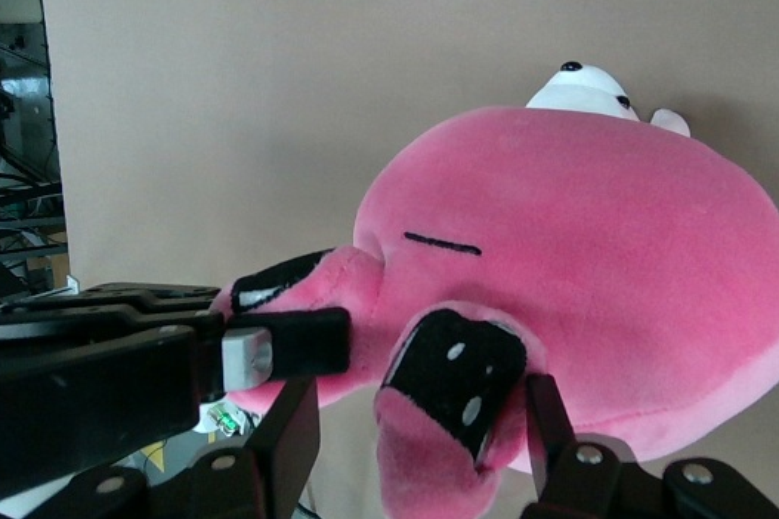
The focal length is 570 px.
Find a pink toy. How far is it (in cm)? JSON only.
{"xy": [590, 249], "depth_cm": 19.9}
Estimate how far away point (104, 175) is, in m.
1.198
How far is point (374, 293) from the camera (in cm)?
20.8
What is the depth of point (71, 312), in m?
0.162
